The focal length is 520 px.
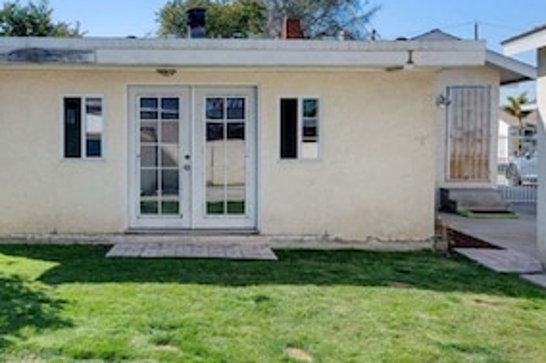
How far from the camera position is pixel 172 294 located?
18.9 ft

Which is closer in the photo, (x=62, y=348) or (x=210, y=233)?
(x=62, y=348)

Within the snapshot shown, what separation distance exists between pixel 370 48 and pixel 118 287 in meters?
4.92

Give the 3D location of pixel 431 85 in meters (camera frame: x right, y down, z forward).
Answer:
(2.51, -1.59, 8.65)

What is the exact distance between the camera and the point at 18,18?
91.7ft

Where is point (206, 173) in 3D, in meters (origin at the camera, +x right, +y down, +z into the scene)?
(-1.16, -0.16, 8.73)

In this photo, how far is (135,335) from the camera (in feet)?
14.9

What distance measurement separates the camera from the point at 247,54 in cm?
765

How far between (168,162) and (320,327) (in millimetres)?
4533

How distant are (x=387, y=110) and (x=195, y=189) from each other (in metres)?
3.42

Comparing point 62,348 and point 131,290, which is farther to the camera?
point 131,290

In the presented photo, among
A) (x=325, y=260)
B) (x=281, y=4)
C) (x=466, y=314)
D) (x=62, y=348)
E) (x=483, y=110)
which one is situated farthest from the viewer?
(x=281, y=4)

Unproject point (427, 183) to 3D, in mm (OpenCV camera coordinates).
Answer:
(2454, -14, 8842)

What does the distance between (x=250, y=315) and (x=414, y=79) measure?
5170 mm

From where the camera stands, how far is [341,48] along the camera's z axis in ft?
25.7

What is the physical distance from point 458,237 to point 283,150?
374cm

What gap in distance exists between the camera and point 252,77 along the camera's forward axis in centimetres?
842

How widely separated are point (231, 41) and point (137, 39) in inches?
56.2

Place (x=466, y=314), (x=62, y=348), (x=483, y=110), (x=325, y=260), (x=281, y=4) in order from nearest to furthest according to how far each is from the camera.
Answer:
1. (x=62, y=348)
2. (x=466, y=314)
3. (x=325, y=260)
4. (x=483, y=110)
5. (x=281, y=4)

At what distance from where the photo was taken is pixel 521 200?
56.0 ft

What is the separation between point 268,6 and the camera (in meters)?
29.9

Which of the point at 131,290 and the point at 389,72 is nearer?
the point at 131,290

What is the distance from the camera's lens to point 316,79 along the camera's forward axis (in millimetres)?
8488
